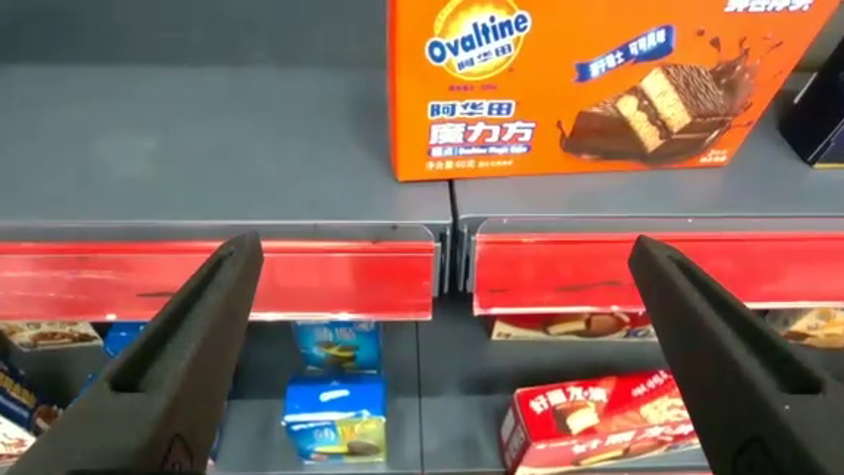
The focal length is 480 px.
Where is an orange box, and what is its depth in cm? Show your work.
Pixel: (542, 87)
Opposite edges: (390, 90), (777, 90)
Apparent size = 777 - 390 = 387 px
True size ~ 17.5 cm
Distance from the camera = focal length * true size / apparent size = 480 * 17.5 / 387 = 21.7 cm
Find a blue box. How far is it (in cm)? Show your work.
Pixel: (334, 405)
Opposite edges: (283, 417), (384, 417)
Apparent size = 384 - 283 = 101 px
True size ~ 9.4 cm
Distance from the camera = focal length * true size / apparent size = 480 * 9.4 / 101 = 44.7 cm
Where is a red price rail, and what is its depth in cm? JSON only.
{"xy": [777, 222], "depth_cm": 22.7}
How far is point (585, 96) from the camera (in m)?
0.210
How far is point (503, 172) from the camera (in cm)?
24.0
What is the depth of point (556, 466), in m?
0.510
